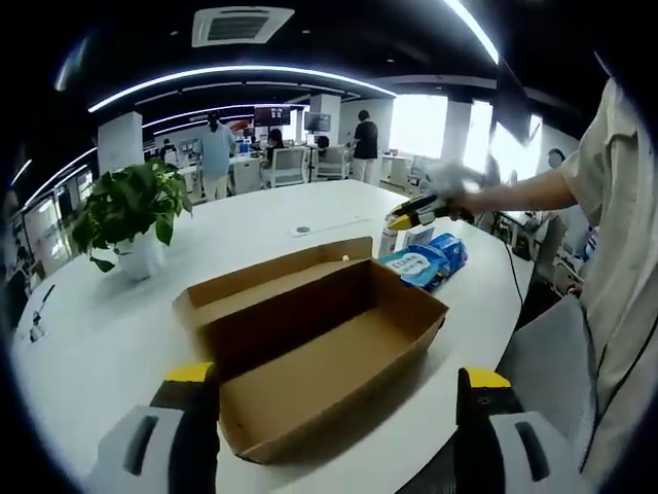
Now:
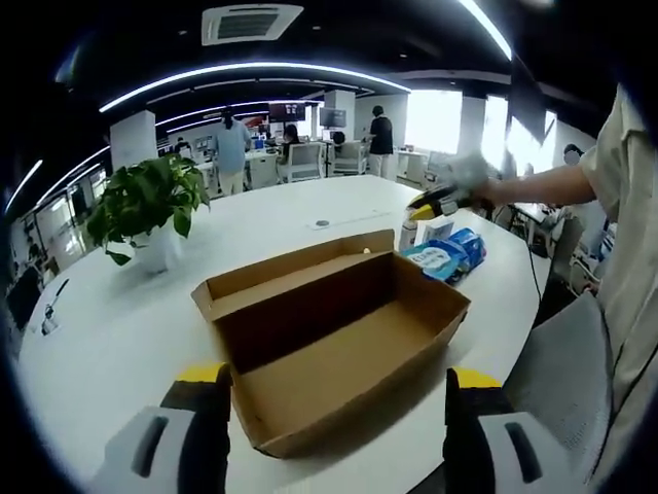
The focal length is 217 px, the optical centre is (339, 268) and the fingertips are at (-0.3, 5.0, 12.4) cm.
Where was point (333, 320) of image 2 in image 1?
[313, 327]
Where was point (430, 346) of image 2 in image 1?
[407, 352]
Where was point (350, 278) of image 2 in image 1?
[329, 285]
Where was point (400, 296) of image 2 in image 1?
[378, 304]
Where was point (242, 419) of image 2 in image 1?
[223, 426]
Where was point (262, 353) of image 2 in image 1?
[243, 361]
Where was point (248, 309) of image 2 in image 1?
[230, 317]
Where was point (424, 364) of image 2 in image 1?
[400, 371]
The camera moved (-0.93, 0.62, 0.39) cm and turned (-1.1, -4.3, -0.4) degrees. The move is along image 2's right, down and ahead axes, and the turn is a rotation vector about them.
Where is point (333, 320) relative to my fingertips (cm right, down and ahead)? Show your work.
In image 1: (313, 327)
Lens distortion: small
Corrected for the turn = (313, 327) rotated by (1.1, 4.3, 0.4) degrees = (329, 322)
Disparity in x = 329 - 333 = -4 px, too small to triangulate
Depth by eye: about 32.5 cm
Right of the camera: about -0.9 cm
Down from the camera: about 8.0 cm
From the fingertips = (right, down, depth) - fingertips = (-0.9, 8.0, 32.5) - (-0.3, 5.0, 12.4) = (-0.6, 3.0, 20.1) cm
If I closed now, would that point be between the fingertips? no
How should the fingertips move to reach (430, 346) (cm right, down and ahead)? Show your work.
In image 1: (407, 352)
Lens distortion: too large to triangulate
Depth by eye: about 21.3 cm
Right of the camera: about 10.0 cm
Down from the camera: about 8.6 cm
From the fingertips = (right, down, depth) - fingertips = (10.0, 8.6, 21.3) - (-0.3, 5.0, 12.4) = (10.3, 3.6, 8.9) cm
If I closed now, would that point be between the fingertips? no
